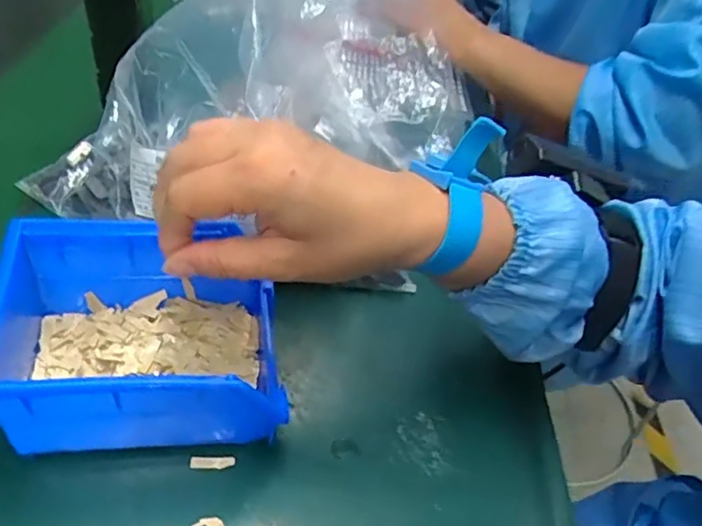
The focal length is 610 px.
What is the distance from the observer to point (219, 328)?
348 millimetres

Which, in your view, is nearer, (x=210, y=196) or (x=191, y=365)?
(x=210, y=196)

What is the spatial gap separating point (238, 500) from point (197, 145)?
173 millimetres

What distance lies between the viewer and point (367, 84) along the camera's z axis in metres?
0.453

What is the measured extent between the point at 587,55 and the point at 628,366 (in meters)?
0.413

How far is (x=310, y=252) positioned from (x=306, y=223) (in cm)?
1.3

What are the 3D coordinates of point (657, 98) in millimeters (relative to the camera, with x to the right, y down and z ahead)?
(258, -139, 529)

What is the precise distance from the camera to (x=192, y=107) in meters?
0.363

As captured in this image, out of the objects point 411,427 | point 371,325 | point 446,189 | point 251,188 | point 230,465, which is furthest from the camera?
point 371,325

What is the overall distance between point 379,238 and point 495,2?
1423 millimetres

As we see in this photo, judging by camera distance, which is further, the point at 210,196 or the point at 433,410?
the point at 433,410

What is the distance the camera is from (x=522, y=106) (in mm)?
665

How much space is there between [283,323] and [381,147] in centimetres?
13.9

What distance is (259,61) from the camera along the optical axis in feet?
1.087

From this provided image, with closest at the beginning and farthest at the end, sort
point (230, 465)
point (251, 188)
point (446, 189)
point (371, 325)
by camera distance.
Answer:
point (251, 188), point (446, 189), point (230, 465), point (371, 325)

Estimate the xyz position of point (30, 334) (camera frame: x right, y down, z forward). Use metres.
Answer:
(-0.179, 0.040, 0.330)

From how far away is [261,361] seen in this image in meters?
0.335

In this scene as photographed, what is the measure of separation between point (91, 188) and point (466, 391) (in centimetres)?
28.7

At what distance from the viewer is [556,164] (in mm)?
358

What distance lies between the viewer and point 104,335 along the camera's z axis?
13.21 inches

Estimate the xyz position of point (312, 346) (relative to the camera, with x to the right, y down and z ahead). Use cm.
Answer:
(-2.4, 5.1, 37.2)

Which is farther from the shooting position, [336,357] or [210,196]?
[336,357]

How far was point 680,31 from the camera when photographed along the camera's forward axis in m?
0.510
